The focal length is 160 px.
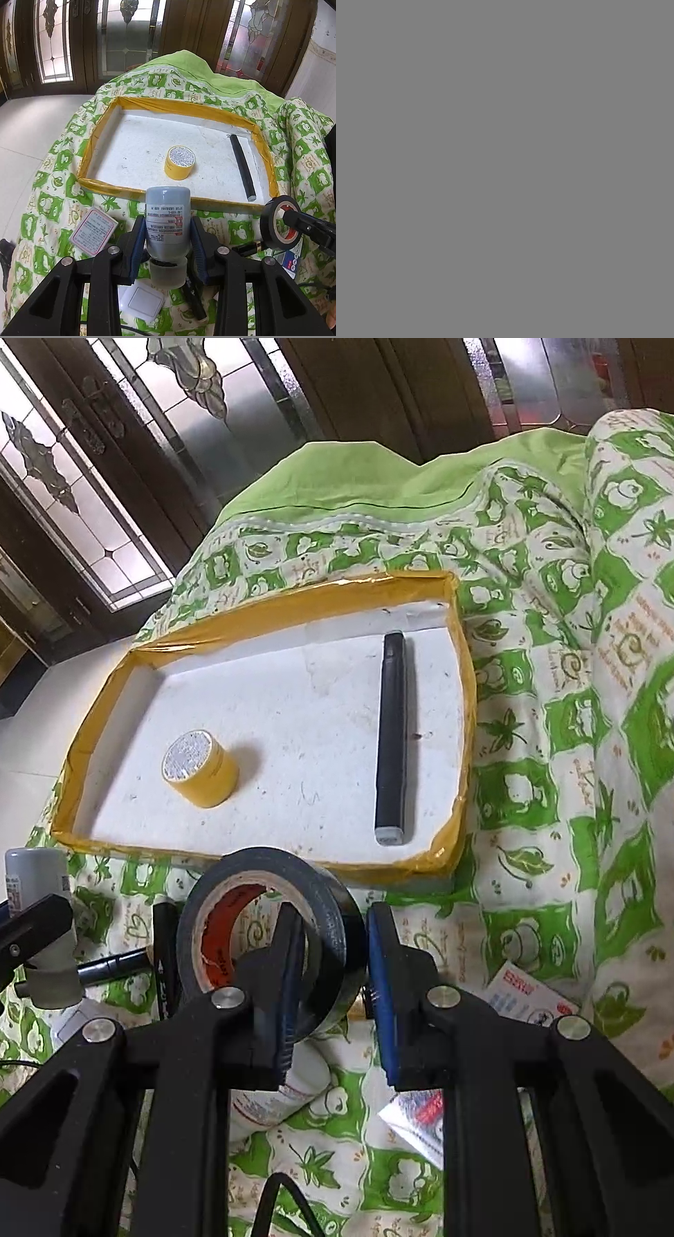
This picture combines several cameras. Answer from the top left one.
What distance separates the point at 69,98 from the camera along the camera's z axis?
1191mm

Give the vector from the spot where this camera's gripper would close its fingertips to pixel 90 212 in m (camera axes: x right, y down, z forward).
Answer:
(-0.078, 0.001, 0.017)

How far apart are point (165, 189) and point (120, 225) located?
0.111 meters

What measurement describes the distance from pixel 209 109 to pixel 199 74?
21.8 centimetres

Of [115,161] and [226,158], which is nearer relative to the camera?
[115,161]

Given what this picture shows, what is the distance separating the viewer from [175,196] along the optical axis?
104 millimetres

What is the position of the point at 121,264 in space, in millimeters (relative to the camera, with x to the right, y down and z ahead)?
(-24, 49, 68)

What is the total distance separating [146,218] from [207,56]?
1146mm

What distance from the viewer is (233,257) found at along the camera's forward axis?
6.7cm

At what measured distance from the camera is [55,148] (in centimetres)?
24.0

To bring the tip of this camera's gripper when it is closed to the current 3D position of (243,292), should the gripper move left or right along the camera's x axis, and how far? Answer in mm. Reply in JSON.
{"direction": "right", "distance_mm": 32}

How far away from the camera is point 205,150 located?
283mm

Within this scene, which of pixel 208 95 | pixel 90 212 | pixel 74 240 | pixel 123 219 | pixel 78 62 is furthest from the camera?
pixel 78 62

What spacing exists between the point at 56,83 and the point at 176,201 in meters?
1.792

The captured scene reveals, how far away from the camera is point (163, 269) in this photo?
9.7 cm

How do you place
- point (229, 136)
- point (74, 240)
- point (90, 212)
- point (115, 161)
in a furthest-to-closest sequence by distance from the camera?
1. point (229, 136)
2. point (115, 161)
3. point (90, 212)
4. point (74, 240)

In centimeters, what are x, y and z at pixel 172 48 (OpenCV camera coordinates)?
(3.2, -83.0, 86.9)

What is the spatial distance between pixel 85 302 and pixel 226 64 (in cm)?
128.2

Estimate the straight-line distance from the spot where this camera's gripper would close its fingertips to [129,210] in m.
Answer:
0.085

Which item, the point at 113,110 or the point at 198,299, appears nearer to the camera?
the point at 198,299

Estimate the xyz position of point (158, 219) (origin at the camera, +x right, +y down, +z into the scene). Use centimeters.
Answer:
(-0.7, 3.4, 10.1)

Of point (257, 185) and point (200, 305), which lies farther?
point (257, 185)

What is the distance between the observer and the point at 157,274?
9.8cm

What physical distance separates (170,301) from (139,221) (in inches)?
4.81

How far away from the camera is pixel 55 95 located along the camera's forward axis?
124.2 cm

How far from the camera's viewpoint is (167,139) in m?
0.283

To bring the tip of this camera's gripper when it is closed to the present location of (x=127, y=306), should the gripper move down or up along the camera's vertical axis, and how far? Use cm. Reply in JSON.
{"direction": "down", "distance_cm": 8.8}
